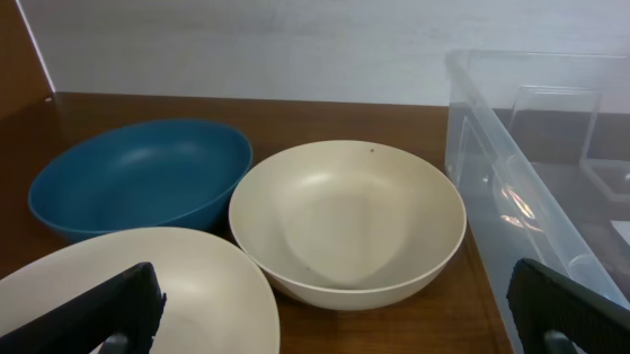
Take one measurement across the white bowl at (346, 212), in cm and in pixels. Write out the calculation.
Real span ≈ 18.4 cm
Opposite edges: (231, 225), (466, 225)
Apparent span = 466 − 231 = 235 px
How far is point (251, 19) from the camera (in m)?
0.570
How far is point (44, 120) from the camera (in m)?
0.560
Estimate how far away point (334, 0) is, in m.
0.547
